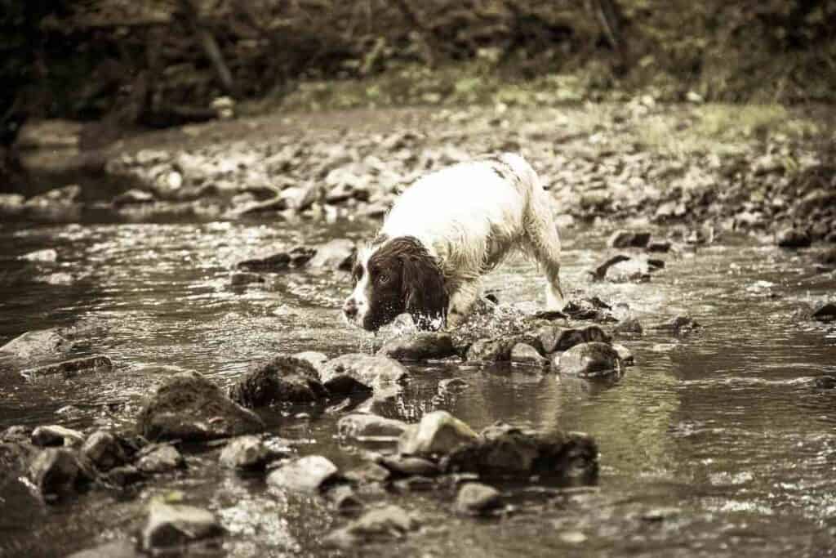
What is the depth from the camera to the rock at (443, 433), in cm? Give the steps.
Edge pixels: (399, 438), (480, 437)
True size parallel to the image plane ≈ 29.0 cm
Size in pixels = √((480 - 399)² + (438 - 437)²) = 81 px
Focal length ≈ 1140 px
Distance = focal length · true size / size in pixels = 1140 · 29.0 / 81 = 408.1 cm
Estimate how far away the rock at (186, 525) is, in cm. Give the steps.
Edge pixels: (140, 534), (223, 527)
True size parallel to the image plane ≈ 24.6 cm
Size in pixels = √((223 - 140)² + (534 - 527)²) = 83 px
Distance = focal length · true size / size in pixels = 1140 · 24.6 / 83 = 337.9 cm
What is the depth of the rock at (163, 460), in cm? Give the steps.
Edge pixels: (135, 463), (182, 455)
True size parallel to the image plane ≈ 17.2 cm
Size in pixels = √((182 - 135)² + (463 - 455)²) = 48 px
Distance = focal length · true size / size in pixels = 1140 · 17.2 / 48 = 408.5 cm
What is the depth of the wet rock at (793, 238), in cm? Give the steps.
Edge pixels: (775, 239), (812, 239)
True size parallel to the image plane ≈ 28.4 cm
Size in pixels = 812 - 775 = 37 px
Distance = focal length · true size / size in pixels = 1140 · 28.4 / 37 = 875.0 cm
